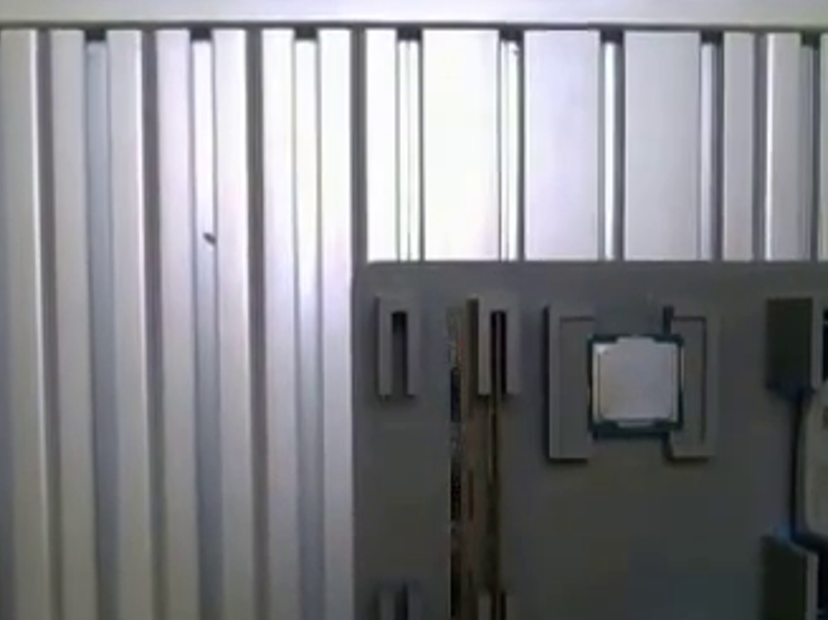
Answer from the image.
Question: Does a 5 cm opening suffice to grasp the square silver processor at pixel (634, 368) across its width? Yes or no?
Answer: Yes

Question: Can you tell how far the square silver processor at pixel (634, 368) is from the camera in centimeters?
Answer: About 37.2 cm

